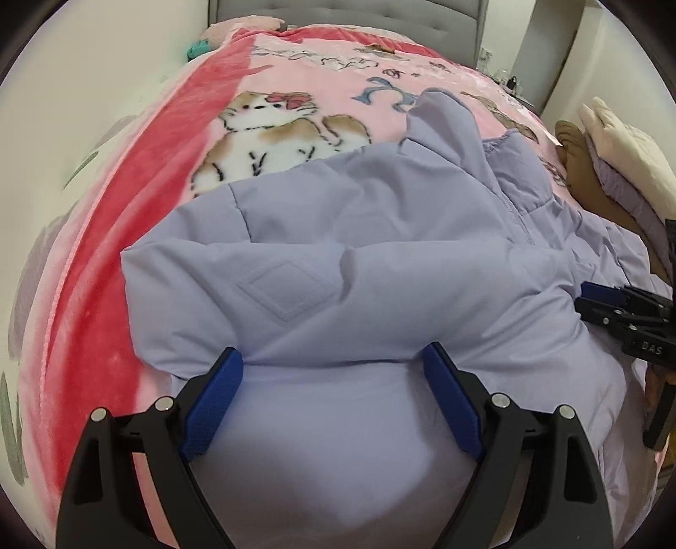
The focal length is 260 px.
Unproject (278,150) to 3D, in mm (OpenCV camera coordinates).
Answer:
(-55, -129, 224)

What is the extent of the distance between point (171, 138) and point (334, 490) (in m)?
0.357

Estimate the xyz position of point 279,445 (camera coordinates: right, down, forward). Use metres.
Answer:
(-0.023, 0.065, 0.089)

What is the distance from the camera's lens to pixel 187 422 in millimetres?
61

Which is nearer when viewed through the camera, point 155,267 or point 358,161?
point 155,267

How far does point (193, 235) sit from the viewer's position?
129 mm

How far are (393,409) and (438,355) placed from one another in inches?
1.17

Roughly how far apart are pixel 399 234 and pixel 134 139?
35.4 centimetres

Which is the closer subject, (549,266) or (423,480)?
(423,480)

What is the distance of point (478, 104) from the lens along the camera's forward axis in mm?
445

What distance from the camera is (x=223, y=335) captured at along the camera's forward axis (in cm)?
10.9

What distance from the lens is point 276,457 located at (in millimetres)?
87

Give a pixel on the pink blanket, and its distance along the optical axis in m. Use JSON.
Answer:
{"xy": [295, 76], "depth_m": 0.364}

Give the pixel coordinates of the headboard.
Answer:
(347, 13)

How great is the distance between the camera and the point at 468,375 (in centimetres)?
8.3

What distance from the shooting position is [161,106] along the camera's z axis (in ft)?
0.902

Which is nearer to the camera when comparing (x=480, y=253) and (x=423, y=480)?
(x=423, y=480)

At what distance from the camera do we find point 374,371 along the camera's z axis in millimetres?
113

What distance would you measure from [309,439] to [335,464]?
0.015 metres
